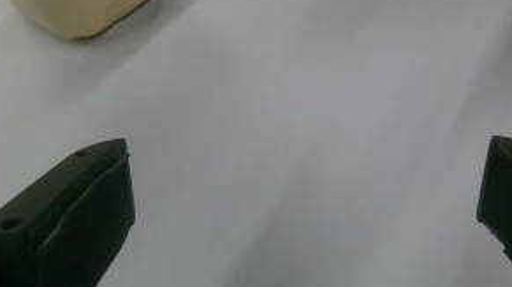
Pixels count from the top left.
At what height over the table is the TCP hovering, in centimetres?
6.6 cm
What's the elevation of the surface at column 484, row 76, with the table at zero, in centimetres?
0.0 cm
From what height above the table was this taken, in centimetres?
16.5 cm
